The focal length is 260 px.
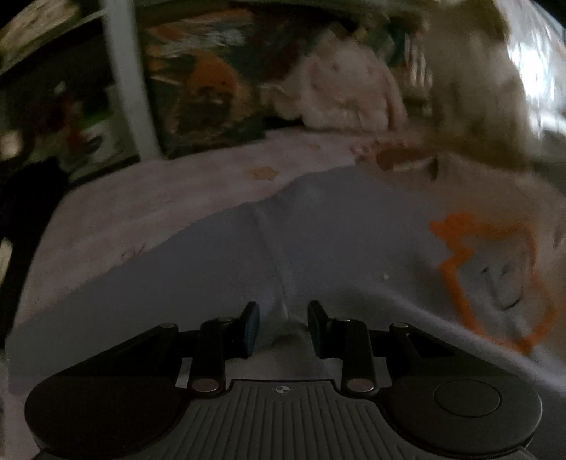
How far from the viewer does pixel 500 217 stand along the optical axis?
0.850 ft

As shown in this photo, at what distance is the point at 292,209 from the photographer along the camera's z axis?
0.260 m

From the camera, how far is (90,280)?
218mm

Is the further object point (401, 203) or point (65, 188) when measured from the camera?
point (65, 188)

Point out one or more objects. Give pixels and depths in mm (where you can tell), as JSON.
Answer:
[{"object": "grey shirt", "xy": [318, 241]}, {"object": "pale sheet", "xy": [142, 198], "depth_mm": 312}]

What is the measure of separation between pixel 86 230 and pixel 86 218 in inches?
1.26

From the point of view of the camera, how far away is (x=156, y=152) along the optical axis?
1.294 feet

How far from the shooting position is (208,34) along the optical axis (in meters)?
0.293

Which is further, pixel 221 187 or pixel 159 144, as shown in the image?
pixel 159 144

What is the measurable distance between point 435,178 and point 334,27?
396 mm

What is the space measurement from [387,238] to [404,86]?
505mm

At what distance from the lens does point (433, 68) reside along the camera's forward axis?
366 millimetres

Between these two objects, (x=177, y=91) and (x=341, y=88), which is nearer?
(x=177, y=91)

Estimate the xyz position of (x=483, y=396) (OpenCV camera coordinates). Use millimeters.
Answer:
(52, 40, 45)

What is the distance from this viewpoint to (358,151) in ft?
1.253

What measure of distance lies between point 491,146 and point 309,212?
0.414m

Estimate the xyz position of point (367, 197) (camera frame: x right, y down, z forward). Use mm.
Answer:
(92, -50, 279)

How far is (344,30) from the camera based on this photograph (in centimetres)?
43.1
